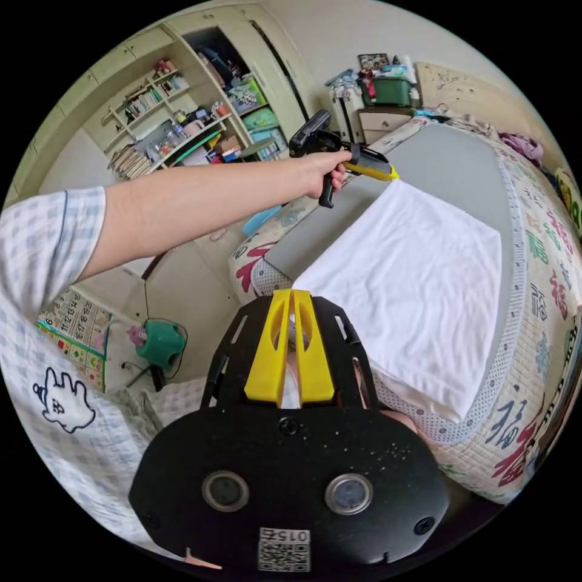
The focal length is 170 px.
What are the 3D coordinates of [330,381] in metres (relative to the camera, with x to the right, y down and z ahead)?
(0.015, 0.034, 0.064)

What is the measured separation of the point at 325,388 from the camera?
0.06 meters

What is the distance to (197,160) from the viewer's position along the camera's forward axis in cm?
180.2

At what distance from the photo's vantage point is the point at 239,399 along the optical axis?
58 millimetres

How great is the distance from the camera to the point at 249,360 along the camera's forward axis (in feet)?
0.24

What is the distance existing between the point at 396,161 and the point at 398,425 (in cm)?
89.4

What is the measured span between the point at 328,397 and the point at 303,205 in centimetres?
60.8

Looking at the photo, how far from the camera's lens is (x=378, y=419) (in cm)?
4.5

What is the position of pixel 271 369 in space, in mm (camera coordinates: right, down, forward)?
(-9, 31, 69)

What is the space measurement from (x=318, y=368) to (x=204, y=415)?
48 millimetres

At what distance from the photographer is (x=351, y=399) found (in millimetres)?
57

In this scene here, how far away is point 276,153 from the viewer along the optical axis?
2.27 metres

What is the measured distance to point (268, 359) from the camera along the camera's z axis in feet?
0.24

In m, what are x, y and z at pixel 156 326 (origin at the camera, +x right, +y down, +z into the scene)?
(-1.219, 0.267, 1.231)

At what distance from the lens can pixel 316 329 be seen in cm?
8.7

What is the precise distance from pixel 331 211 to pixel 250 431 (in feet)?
1.66

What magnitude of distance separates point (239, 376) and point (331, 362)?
0.04 meters
